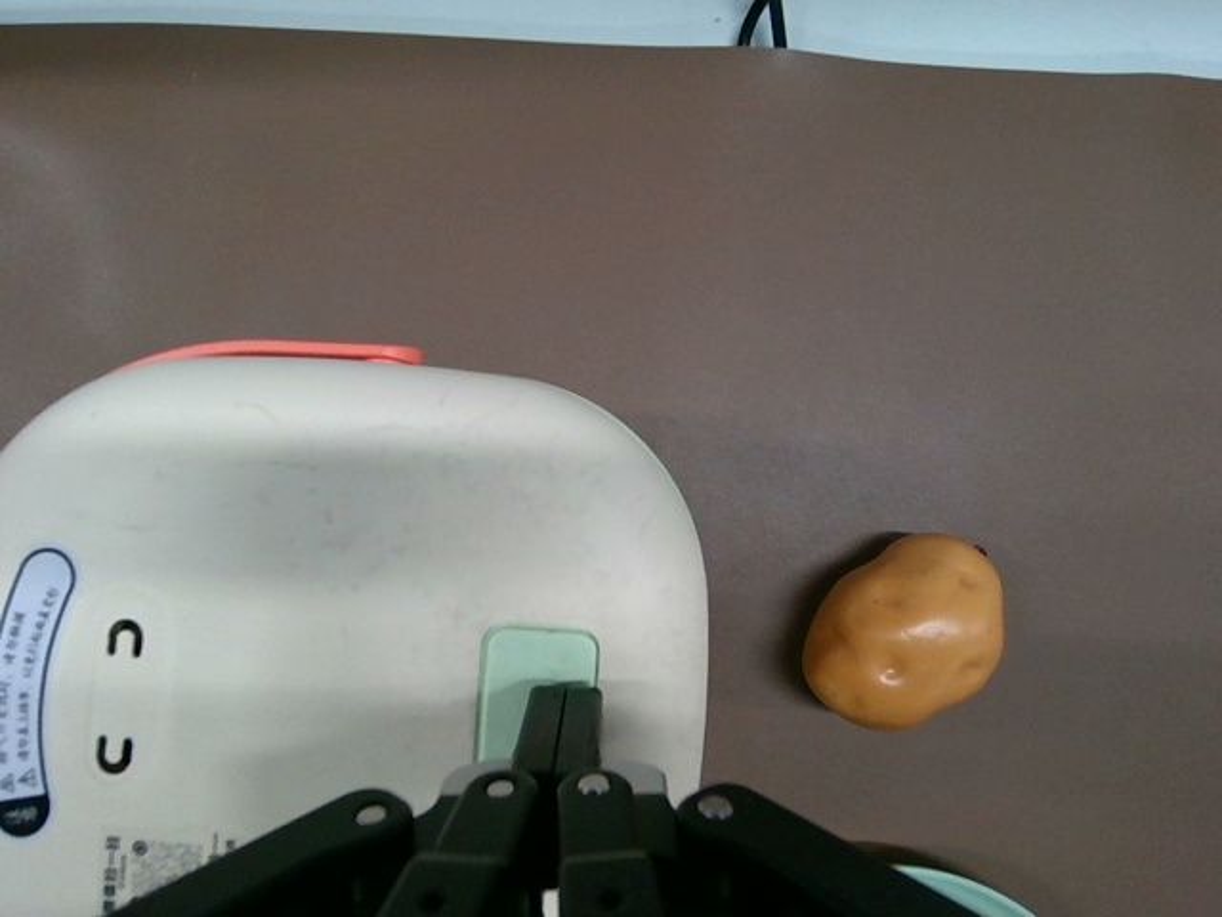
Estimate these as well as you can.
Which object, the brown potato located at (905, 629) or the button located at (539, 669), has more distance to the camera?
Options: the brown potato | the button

the brown potato

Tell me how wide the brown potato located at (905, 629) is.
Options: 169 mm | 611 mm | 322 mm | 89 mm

89 mm

